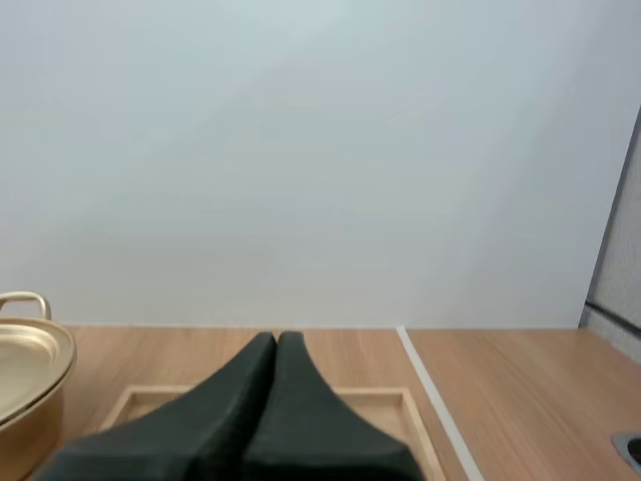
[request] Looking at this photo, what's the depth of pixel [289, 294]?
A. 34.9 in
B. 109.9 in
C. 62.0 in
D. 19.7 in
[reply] D
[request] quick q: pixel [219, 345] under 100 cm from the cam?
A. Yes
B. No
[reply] A
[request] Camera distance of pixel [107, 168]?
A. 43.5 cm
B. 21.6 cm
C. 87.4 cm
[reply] A
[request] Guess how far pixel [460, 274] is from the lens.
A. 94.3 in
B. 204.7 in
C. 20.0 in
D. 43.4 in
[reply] C
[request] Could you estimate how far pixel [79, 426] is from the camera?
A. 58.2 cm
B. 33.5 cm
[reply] B
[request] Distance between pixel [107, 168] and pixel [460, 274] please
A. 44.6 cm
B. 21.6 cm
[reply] A
